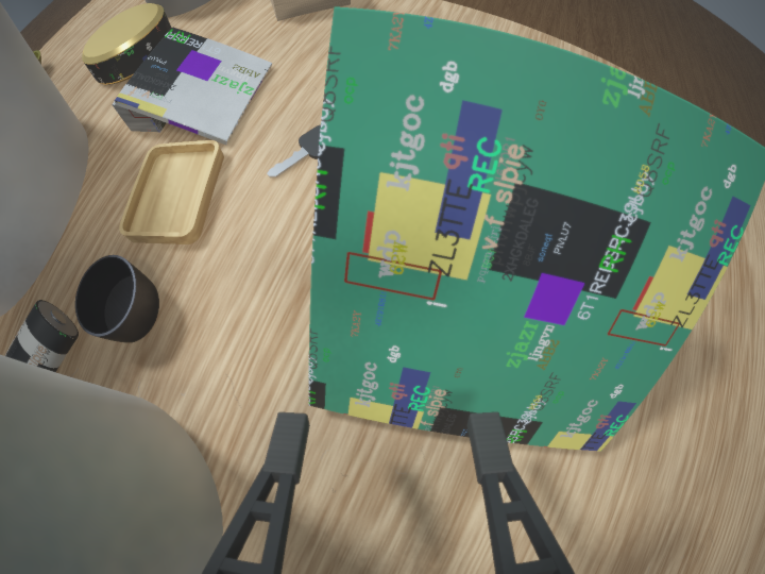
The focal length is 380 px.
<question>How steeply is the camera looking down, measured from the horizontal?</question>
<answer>72 degrees</answer>
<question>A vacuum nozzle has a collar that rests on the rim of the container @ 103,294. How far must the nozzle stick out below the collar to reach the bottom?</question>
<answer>0.9 inches</answer>
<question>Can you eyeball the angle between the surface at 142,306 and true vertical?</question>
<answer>3 degrees</answer>
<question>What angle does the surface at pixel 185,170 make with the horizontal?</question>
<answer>0 degrees</answer>
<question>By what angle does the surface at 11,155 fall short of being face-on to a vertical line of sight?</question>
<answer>87 degrees</answer>
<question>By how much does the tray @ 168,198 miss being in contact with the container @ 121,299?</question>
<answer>0.8 inches</answer>
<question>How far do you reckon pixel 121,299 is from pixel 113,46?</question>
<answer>8.6 inches</answer>
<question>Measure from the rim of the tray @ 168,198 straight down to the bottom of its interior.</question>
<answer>0.3 inches</answer>
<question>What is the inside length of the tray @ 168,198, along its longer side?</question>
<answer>2.4 inches</answer>
